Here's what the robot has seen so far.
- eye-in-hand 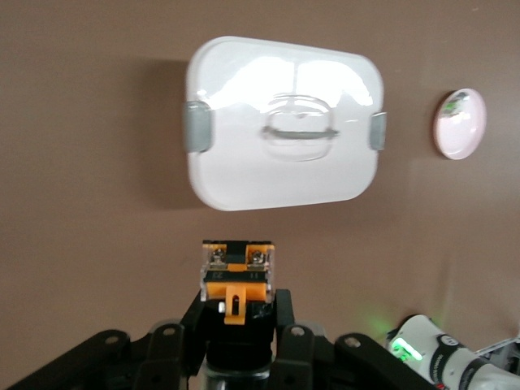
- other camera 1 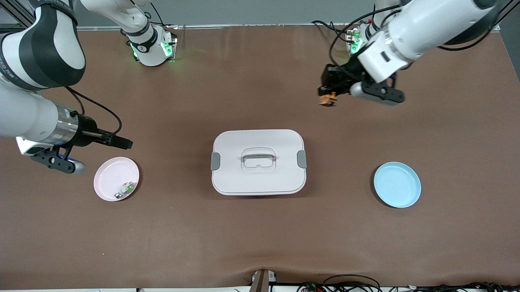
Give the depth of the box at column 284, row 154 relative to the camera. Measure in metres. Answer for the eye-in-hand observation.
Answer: 0.475
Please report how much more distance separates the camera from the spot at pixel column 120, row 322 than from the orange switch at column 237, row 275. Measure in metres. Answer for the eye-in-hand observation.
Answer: 0.446
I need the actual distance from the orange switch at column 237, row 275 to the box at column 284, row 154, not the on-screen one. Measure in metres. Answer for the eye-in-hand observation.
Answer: 0.362
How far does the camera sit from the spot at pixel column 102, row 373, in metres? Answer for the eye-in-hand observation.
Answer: 0.100
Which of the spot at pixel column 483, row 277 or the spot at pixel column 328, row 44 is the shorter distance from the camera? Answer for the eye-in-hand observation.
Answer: spot at pixel column 328, row 44
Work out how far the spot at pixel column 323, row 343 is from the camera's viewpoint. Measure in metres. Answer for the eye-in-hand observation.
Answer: 0.117
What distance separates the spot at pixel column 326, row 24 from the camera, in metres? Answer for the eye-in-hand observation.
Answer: 0.626
